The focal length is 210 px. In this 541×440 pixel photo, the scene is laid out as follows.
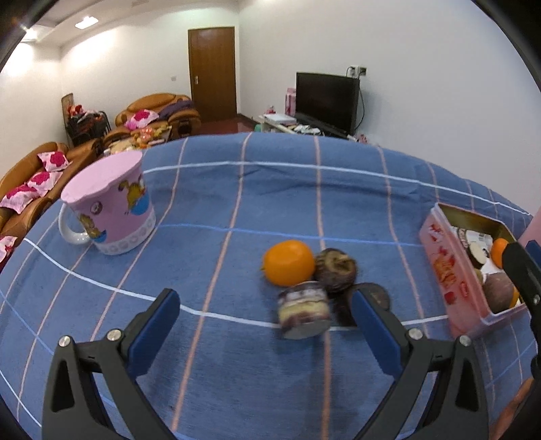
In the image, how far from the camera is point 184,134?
2.636 metres

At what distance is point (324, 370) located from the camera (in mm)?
109

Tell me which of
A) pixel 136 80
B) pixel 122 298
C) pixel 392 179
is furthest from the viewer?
pixel 136 80

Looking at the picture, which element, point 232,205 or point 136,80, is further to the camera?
point 136,80

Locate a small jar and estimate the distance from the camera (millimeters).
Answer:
(303, 313), 113 millimeters

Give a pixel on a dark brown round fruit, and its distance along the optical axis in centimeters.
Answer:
(336, 270), 14.7 centimeters

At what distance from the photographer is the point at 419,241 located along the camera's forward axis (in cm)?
19.5

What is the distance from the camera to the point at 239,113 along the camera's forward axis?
3.752 meters

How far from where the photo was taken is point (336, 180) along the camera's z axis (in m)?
0.224

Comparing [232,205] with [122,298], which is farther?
[232,205]

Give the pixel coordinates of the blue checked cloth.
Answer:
(271,203)

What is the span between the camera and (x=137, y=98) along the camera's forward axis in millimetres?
2649

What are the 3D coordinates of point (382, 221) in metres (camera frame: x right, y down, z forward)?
(0.137, -0.012, 0.212)

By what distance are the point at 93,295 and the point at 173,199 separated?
0.152 m

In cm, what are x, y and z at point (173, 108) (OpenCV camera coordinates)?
(-141.7, -191.4, 257.5)

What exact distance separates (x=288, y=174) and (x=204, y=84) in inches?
161.10

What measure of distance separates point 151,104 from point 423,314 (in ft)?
12.639

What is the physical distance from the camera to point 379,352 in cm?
6.9

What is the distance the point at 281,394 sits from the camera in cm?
9.8

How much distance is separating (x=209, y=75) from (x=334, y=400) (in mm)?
4340
